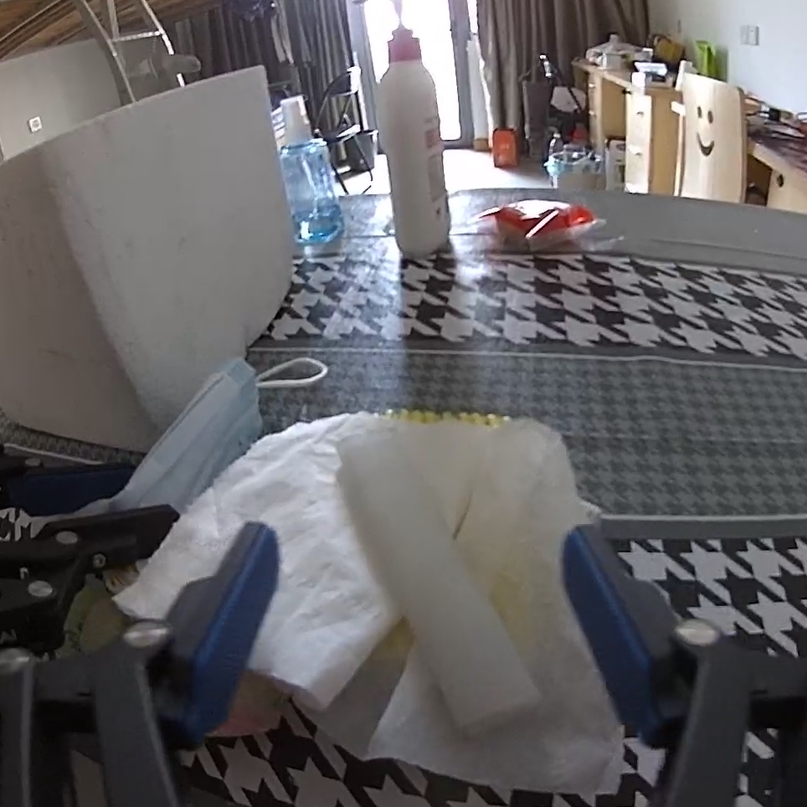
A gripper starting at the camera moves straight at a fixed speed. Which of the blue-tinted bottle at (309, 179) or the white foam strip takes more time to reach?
The blue-tinted bottle.
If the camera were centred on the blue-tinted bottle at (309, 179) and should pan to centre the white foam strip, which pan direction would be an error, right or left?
Left.
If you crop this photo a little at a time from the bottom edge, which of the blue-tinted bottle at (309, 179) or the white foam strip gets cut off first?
The white foam strip.
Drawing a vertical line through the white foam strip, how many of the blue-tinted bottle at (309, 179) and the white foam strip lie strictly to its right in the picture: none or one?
None.
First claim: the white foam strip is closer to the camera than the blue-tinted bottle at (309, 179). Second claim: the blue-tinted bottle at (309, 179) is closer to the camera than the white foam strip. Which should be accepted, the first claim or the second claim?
The first claim.
